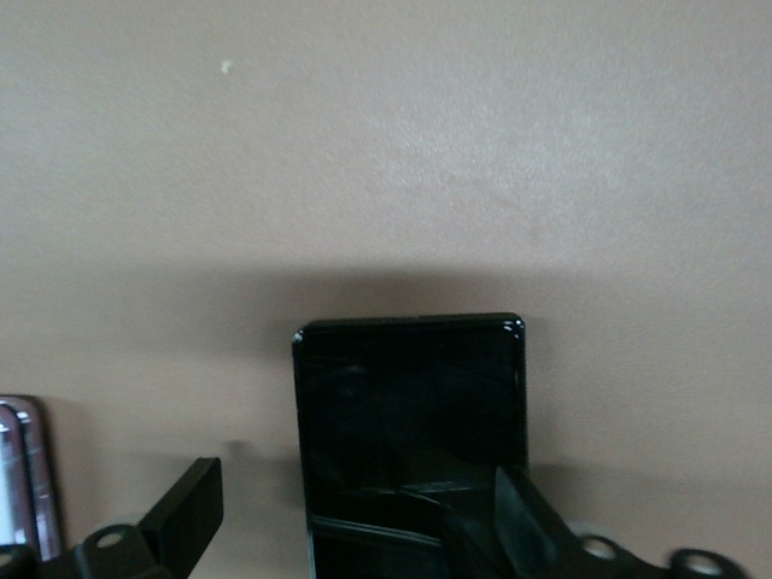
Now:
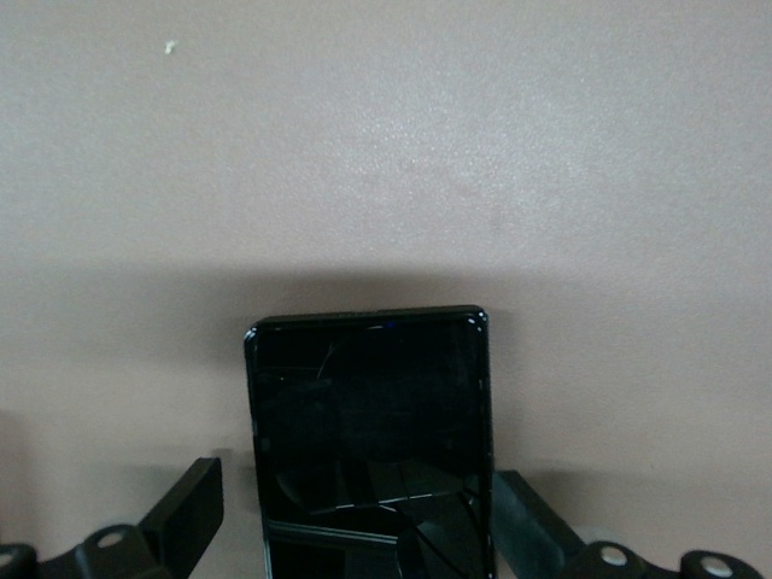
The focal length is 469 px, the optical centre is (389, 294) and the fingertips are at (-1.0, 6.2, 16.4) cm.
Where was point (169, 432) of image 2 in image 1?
[220, 426]
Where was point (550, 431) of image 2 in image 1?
[583, 436]
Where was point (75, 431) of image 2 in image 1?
[134, 422]
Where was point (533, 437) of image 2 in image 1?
[567, 441]
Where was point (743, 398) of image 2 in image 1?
out of view
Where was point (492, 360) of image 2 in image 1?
[528, 366]
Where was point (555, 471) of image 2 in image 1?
[586, 474]
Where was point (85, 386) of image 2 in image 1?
[144, 381]
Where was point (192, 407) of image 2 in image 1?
[241, 403]
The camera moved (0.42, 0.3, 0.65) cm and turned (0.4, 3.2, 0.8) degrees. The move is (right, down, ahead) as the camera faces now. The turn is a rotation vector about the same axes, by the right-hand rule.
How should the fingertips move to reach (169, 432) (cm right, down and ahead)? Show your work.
Same point in image 1: (220, 426)
Lens distortion: small
Corrected for the turn = (220, 426) rotated by (-0.4, -3.2, -0.8) degrees = (191, 435)
Parallax in x = 191 - 169 = 22 px
Pixels from centre = 191 - 389 = -198 px
Depth = (focal length * move right - pixels from centre * move ahead) / parallax = (469 * 0.42 - (-198) * 0.65) / 22 = (196.98 - (-128.7)) / 22 = 325.68 / 22 = 14.8 cm
Right of the camera = (x - centre x) * depth / focal length = (169 - 389) * 14.8 / 469 = -6.9 cm
Down from the camera = (y - centre y) * depth / focal length = (432 - 294) * 14.8 / 469 = 4.4 cm
Offset = (right, down, depth) - fingertips = (-6.9, 4.4, 14.8) - (-1.0, 6.2, 16.4) = (-5.9, -1.8, -1.6) cm
Between the fingers? no
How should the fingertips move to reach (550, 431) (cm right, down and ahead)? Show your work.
Same point in image 1: (583, 436)
Lens distortion: small
Corrected for the turn = (583, 436) rotated by (-0.4, -3.2, -0.8) degrees = (555, 434)
Parallax in x = 555 - 550 = 5 px, too small to triangulate
Depth by eye: about 14.8 cm
Right of the camera = (x - centre x) * depth / focal length = (550 - 389) * 14.8 / 469 = 5.1 cm
Down from the camera = (y - centre y) * depth / focal length = (431 - 294) * 14.8 / 469 = 4.3 cm
Offset = (right, down, depth) - fingertips = (5.1, 4.3, 14.8) - (-1.0, 6.2, 16.4) = (6.1, -1.9, -1.6) cm
Between the fingers? no
